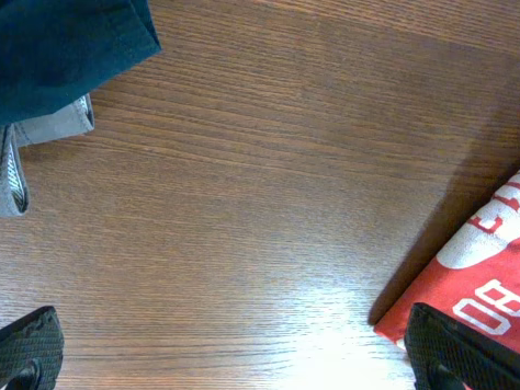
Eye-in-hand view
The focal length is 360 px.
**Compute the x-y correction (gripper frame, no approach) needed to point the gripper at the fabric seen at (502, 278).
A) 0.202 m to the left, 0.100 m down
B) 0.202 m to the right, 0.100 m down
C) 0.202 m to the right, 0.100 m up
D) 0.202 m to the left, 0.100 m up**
B)

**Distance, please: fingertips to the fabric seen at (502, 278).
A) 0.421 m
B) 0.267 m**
B)

